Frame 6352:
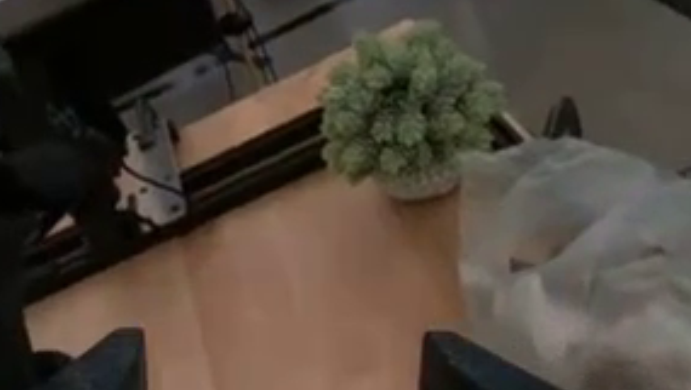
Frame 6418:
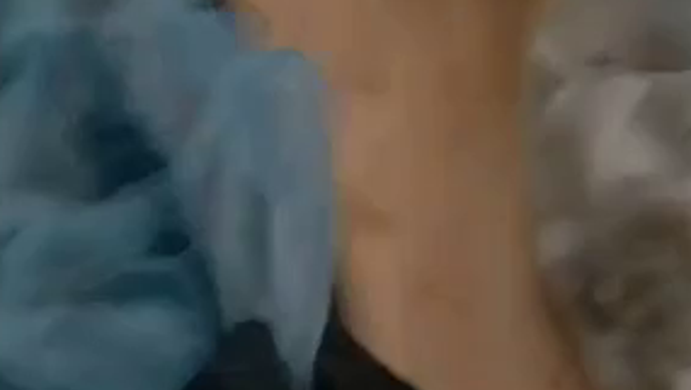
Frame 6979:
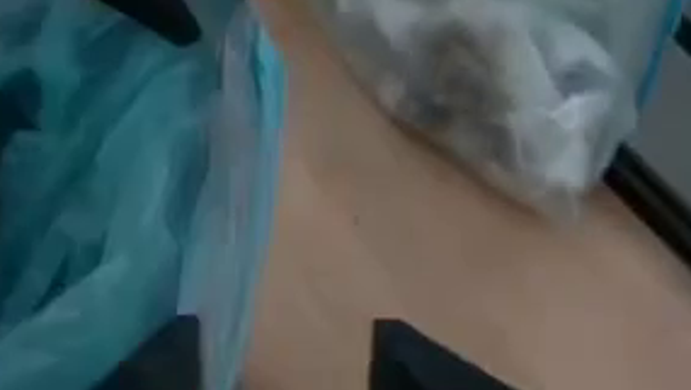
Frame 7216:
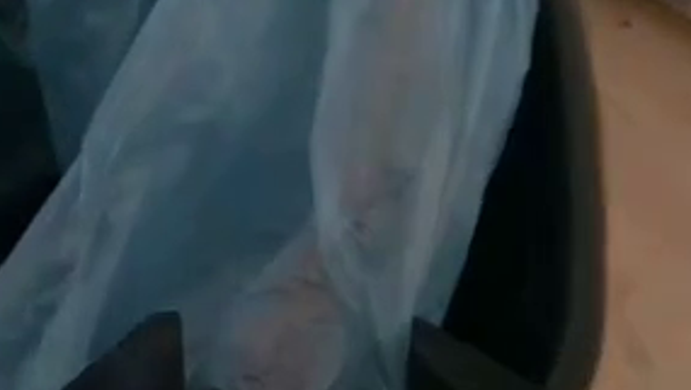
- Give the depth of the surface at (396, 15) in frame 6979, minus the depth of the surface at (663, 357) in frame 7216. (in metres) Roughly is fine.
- 0.17 meters
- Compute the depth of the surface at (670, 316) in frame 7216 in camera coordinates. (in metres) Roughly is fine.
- 0.41 meters
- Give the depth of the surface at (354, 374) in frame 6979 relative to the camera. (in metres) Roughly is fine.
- 0.51 meters
